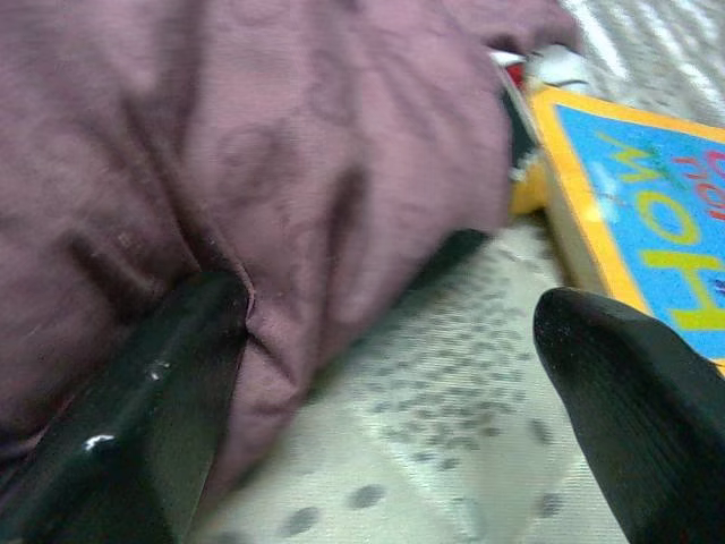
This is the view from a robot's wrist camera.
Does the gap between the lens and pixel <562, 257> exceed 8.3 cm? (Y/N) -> Y.
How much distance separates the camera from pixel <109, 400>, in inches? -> The depth is 2.3 in.
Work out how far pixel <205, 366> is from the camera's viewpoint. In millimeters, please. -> It's about 75 mm away.
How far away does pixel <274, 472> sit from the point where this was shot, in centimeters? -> I'd say 11.6 cm.
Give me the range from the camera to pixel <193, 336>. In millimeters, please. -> About 72 mm.
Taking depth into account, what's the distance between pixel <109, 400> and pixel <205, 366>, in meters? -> Best guess: 0.018 m.
